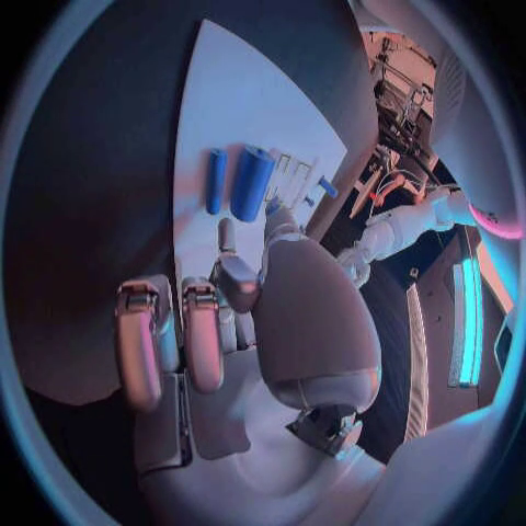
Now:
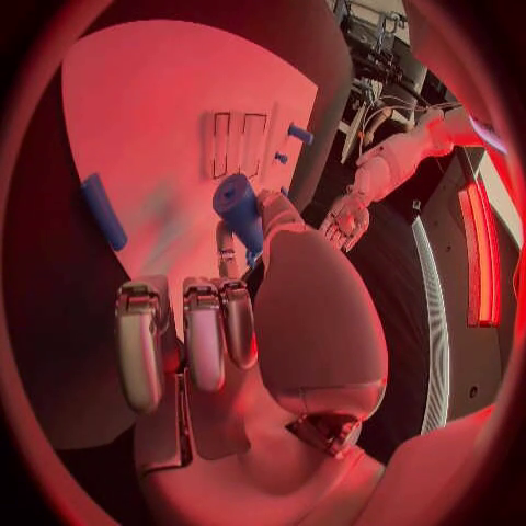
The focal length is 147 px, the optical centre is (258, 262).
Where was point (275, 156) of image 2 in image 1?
[305, 198]
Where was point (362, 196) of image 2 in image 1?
[366, 252]
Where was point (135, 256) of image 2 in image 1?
[187, 235]
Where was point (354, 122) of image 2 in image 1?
[368, 182]
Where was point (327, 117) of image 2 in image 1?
[348, 176]
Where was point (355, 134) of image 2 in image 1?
[367, 193]
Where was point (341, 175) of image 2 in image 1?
[350, 230]
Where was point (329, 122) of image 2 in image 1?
[348, 180]
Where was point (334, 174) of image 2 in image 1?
[345, 228]
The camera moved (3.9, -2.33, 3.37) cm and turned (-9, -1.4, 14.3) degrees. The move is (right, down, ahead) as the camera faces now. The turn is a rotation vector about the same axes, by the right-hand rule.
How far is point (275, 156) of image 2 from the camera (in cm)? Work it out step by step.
Same point in image 1: (305, 198)
Lens distortion: too large to triangulate
Depth by eye: about 22.4 cm
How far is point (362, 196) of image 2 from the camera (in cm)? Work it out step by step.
Same point in image 1: (366, 252)
Lens distortion: too large to triangulate
Depth by eye: about 30.6 cm
